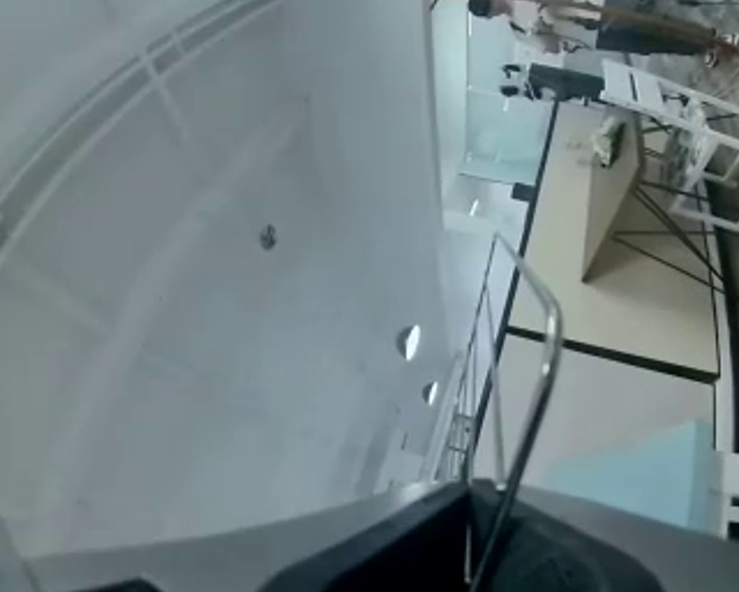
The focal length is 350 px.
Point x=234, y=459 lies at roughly 3.81m from the camera.
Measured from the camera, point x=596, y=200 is 1.22m away.
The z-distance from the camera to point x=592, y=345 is 1.09m.
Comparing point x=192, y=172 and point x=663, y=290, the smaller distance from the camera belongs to point x=663, y=290.
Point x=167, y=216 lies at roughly 2.66m from the camera.
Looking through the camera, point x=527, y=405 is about 1.06m away.
